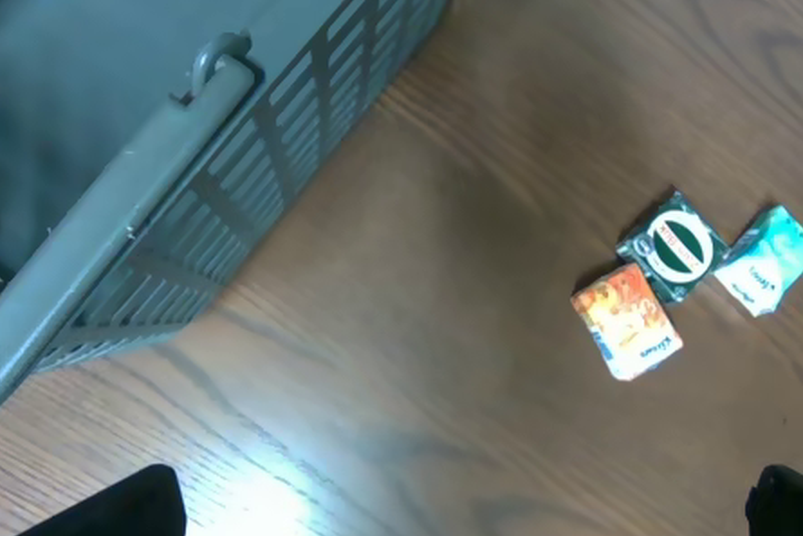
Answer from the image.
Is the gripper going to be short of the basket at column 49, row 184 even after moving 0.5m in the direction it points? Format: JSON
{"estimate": false}

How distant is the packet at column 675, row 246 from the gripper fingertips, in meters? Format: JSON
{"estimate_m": 0.397}

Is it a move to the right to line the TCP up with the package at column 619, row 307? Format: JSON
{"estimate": true}

